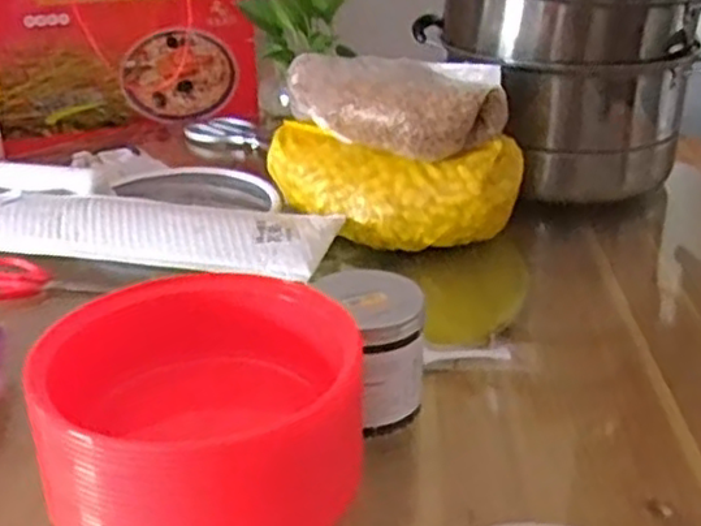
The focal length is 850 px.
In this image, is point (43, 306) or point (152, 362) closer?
point (152, 362)

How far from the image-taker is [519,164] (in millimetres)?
848

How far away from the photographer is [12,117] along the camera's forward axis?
121.4 cm

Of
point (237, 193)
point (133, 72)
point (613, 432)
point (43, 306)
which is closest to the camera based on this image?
point (613, 432)

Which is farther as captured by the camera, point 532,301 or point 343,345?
point 532,301

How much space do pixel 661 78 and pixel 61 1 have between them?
794mm

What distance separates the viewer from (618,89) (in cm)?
94.0

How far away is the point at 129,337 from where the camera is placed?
470 millimetres

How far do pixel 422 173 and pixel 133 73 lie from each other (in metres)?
0.610

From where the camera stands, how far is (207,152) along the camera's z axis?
1.186 metres

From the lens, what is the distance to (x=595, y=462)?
1.979 ft

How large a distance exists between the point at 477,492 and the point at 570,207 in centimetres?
50.5

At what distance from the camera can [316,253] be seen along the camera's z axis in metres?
0.785

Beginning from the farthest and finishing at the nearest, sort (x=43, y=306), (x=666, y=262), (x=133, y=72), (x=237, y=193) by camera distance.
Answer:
(x=666, y=262) → (x=133, y=72) → (x=237, y=193) → (x=43, y=306)

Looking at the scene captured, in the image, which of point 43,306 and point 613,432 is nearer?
point 613,432

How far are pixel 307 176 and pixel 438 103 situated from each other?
16.3 centimetres

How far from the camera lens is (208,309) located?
484mm

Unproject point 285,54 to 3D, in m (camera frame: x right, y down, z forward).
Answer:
(-0.084, -0.269, 1.105)

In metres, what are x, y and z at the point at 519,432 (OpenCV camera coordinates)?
(0.126, 0.126, 0.631)

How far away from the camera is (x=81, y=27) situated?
120.5 cm

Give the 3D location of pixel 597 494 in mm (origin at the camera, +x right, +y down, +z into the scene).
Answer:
(168, 157, 575)

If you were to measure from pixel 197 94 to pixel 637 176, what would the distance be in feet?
2.204

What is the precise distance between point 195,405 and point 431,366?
0.255 m
